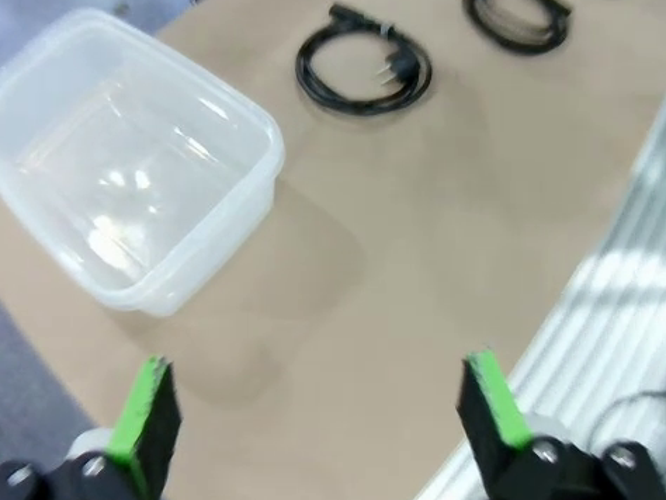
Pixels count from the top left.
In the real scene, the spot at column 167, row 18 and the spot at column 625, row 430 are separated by 81 inches, point to point.
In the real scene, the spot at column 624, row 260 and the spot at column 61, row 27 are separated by 31 inches, point to point.
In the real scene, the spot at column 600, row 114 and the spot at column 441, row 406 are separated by 16 inches, point to point.
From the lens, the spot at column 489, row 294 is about 19 inches away.
